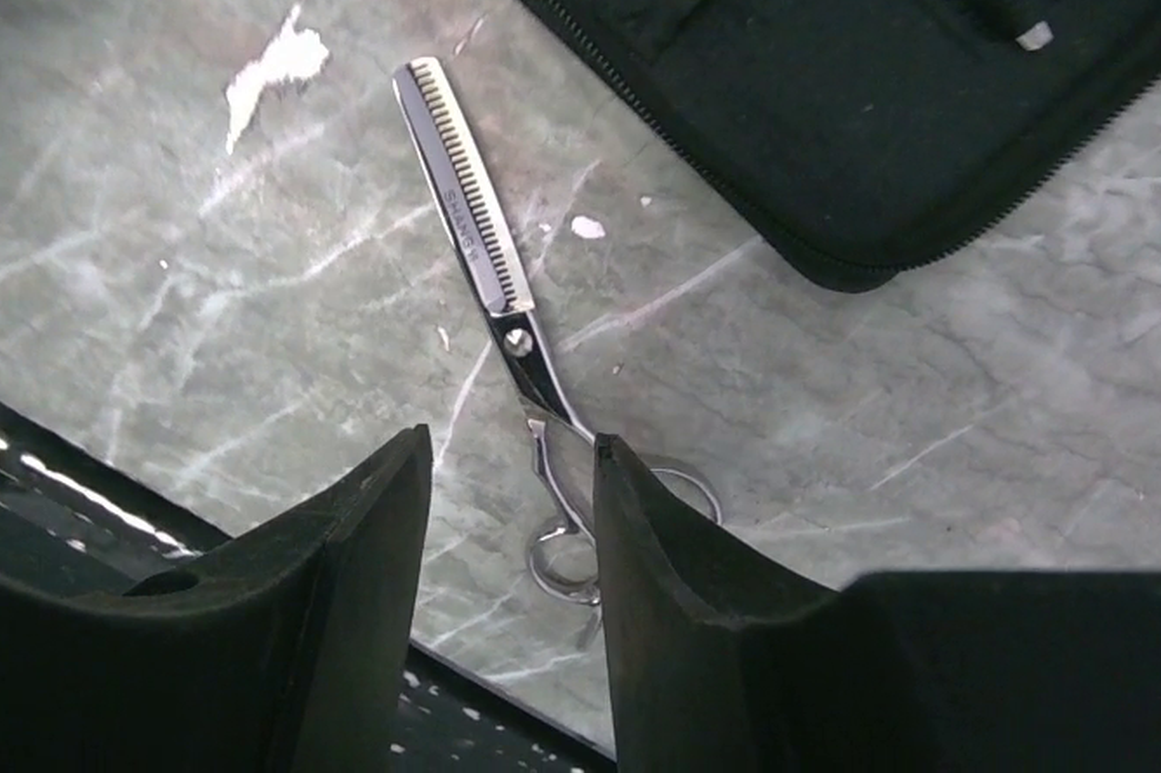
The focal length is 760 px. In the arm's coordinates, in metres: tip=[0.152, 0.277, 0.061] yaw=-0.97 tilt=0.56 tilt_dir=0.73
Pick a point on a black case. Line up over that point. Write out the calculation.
Black case: pixel (822, 61)
Spot straight below the gripper: (530, 365)
Offset right in the picture: about 0.065 m
Offset up in the picture: about 0.073 m
Picture right, in the arm's axes = (cos(yaw), sin(yaw)) = (cos(-0.97), sin(-0.97)) = (0.565, -0.825)
Picture up, in the arm's axes = (-sin(yaw), cos(yaw)) = (0.825, 0.565)
Move = offset right * picture right + offset up * picture up = 0.065 * (0.565, -0.825) + 0.073 * (0.825, 0.565) = (0.097, -0.012) m
New position = tip + move = (0.152, 0.277) + (0.097, -0.012) = (0.249, 0.265) m
Distance to move = sqrt(0.097^2 + (-0.012)^2) = 0.098 m
Already lined up (within 0.02 m)? 0.098 >= 0.02, so no
